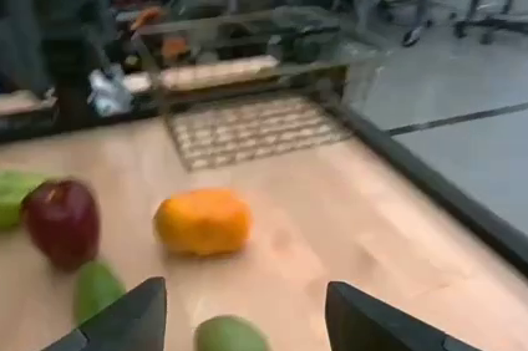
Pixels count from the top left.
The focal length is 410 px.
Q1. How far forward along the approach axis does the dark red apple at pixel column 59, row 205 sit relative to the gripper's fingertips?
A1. ~23.4 centimetres.

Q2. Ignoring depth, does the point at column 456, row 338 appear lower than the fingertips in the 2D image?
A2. Yes.

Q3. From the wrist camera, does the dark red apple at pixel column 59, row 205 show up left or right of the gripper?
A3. Left.

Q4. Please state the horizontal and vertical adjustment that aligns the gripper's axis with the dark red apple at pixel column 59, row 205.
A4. 14.4 centimetres left, then 4.9 centimetres down.

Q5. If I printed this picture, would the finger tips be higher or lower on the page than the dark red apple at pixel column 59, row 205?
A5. Lower.

